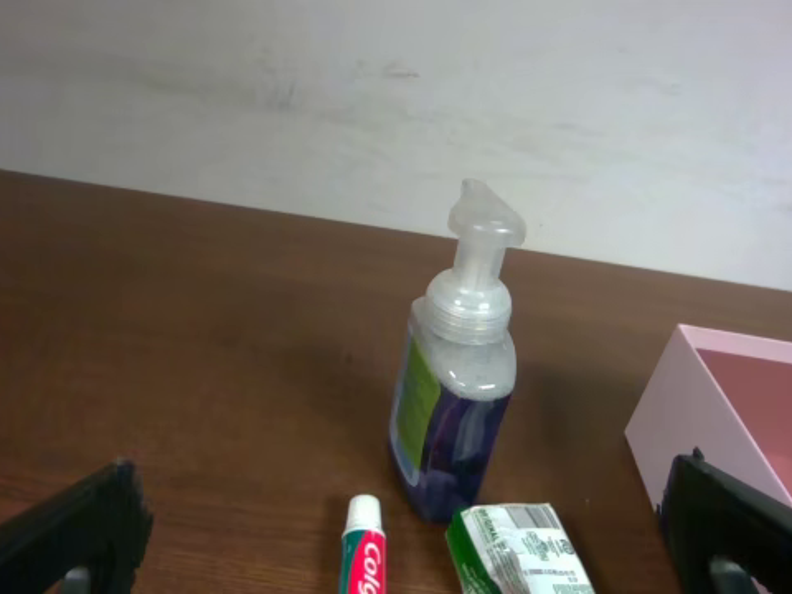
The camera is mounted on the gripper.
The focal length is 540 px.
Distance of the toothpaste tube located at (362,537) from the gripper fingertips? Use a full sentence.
Measured from the fingertips, the toothpaste tube located at (362,537) is 17.5 cm away.
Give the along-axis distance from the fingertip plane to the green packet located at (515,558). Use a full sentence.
The fingertips would draw level with the green packet located at (515,558) after a forward move of 9.2 cm.
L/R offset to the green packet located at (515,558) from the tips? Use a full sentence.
Lining my fingers up with the green packet located at (515,558) takes a sideways move of 4.8 cm right.
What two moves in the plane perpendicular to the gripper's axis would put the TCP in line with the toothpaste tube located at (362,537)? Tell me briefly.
It's 2.2 cm left and 13.8 cm down.
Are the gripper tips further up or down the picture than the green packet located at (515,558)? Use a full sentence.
In the picture, the gripper tips appear further up.
